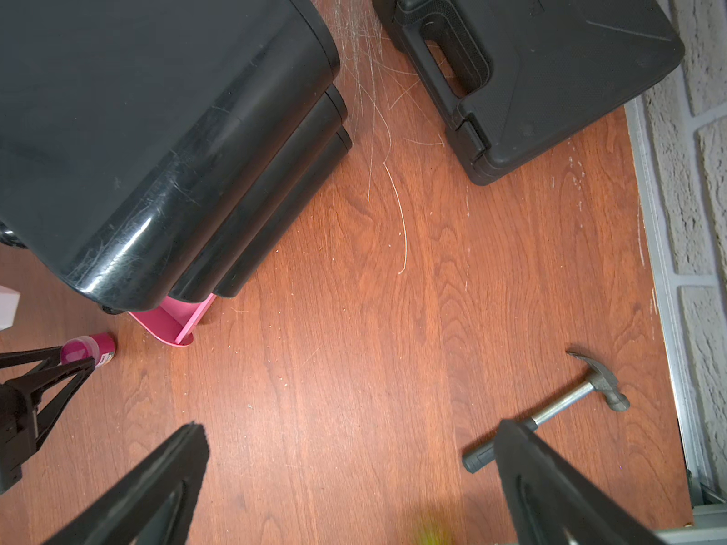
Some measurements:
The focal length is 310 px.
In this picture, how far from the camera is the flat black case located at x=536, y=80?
261 mm.

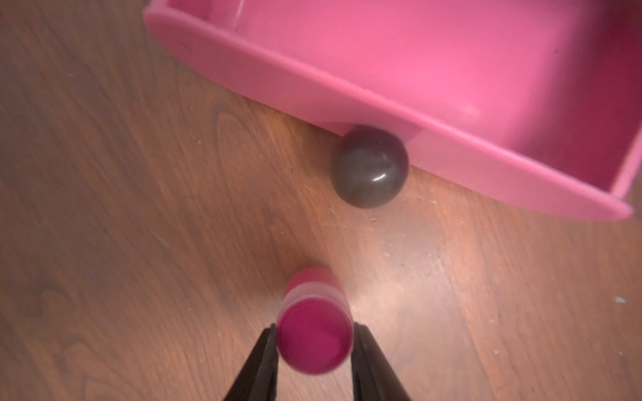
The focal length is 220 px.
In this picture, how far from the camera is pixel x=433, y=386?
135 mm.

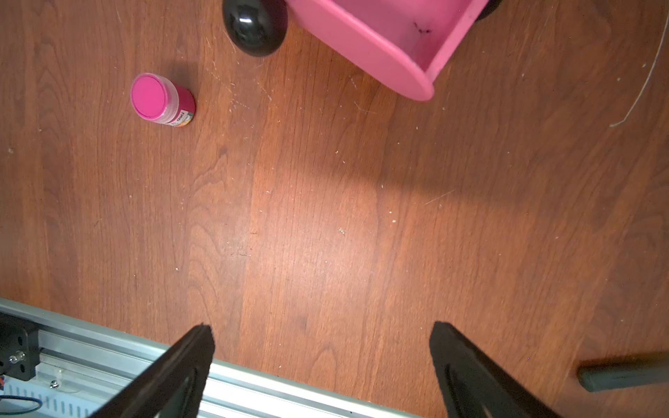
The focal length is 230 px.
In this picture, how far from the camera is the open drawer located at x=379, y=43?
88 mm.

